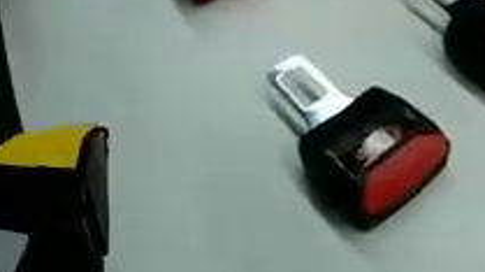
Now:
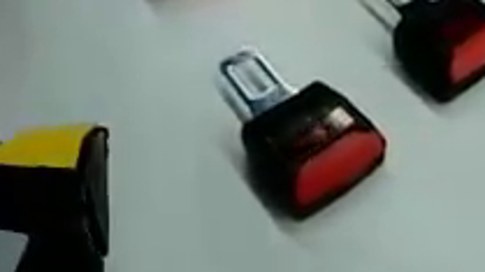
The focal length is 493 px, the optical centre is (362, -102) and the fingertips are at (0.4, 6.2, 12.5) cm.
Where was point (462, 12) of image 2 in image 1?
out of view
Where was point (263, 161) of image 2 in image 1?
[323, 173]
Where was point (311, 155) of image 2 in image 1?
[377, 163]
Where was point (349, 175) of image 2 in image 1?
[415, 181]
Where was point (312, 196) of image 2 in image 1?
[379, 205]
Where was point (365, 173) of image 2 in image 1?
[430, 177]
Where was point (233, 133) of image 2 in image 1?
[288, 146]
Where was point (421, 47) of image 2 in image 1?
[474, 45]
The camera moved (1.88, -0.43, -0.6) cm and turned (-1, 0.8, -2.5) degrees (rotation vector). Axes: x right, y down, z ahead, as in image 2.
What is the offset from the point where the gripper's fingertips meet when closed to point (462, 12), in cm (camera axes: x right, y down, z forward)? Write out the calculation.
In image 1: out of view, so can't triangulate
Estimated depth ~ 24.3 cm
Right of the camera ~ 5.1 cm
Down from the camera ~ 5.8 cm
Offset = (right, down, depth) - fingertips = (5.1, 5.8, 24.3) - (0.4, 6.2, 12.5) = (4.7, -0.4, 11.8) cm
Between the fingers? no
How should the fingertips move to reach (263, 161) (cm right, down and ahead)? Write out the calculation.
In image 1: (323, 173)
Lens distortion: too large to triangulate
Estimated depth ~ 17.9 cm
Right of the camera ~ -4.1 cm
Down from the camera ~ 10.8 cm
Offset = (right, down, depth) - fingertips = (-4.1, 10.8, 17.9) - (0.4, 6.2, 12.5) = (-4.5, 4.6, 5.4) cm
Between the fingers? no
